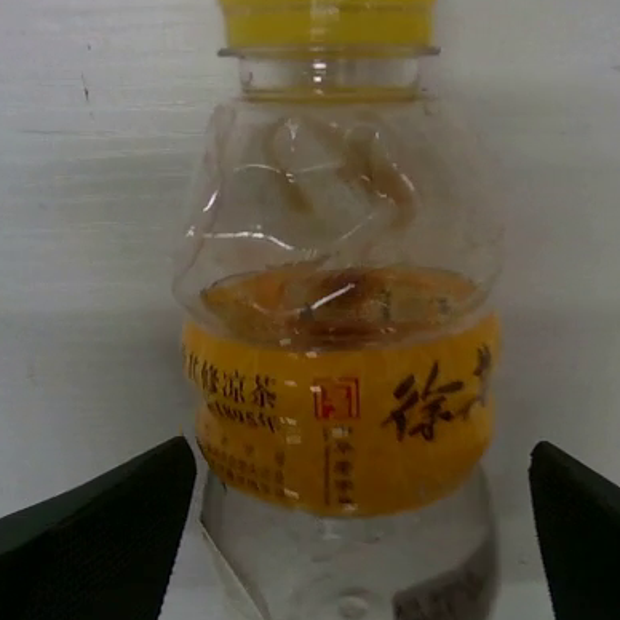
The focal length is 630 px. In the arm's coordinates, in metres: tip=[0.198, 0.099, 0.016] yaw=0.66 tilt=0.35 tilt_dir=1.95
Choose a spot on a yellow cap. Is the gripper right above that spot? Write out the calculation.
Yellow cap: pixel (261, 16)
Where the gripper would land: (358, 427)
Gap right in the picture ≈ -0.015 m
Gap up in the picture ≈ 0.090 m
Picture right, in the arm's axes = (cos(yaw), sin(yaw)) = (cos(0.66), sin(0.66)) = (0.790, 0.613)
Picture up, in the arm's axes = (-sin(yaw), cos(yaw)) = (-0.613, 0.790)
Move = gap right × picture right + gap up × picture up = -0.015 × (0.790, 0.613) + 0.090 × (-0.613, 0.790) = (-0.067, 0.062) m
Target = tip + move = (0.198, 0.099) + (-0.067, 0.062) = (0.131, 0.161) m
Distance to move = √((-0.067)² + 0.062²) = 0.091 m
Lined up (within 0.02 m)? 0.091 ≥ 0.02, so no
